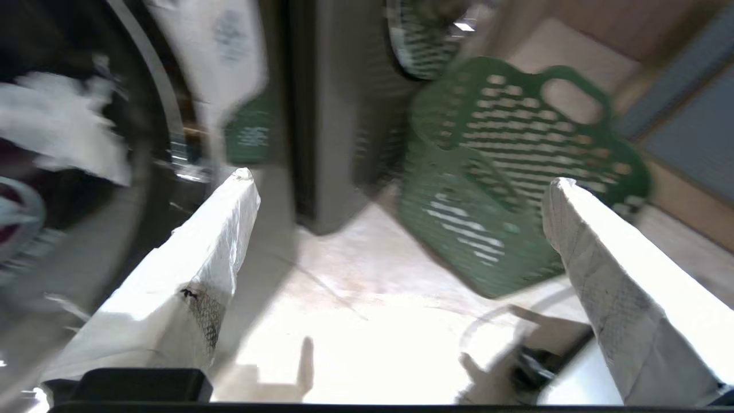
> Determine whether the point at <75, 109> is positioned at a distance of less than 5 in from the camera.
no
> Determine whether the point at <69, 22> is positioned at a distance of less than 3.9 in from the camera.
no
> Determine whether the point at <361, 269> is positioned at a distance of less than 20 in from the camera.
no
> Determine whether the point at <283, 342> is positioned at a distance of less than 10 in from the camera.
no
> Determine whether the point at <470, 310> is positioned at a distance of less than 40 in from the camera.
yes
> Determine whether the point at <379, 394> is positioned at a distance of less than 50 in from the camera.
yes
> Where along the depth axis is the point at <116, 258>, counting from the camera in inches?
14.5
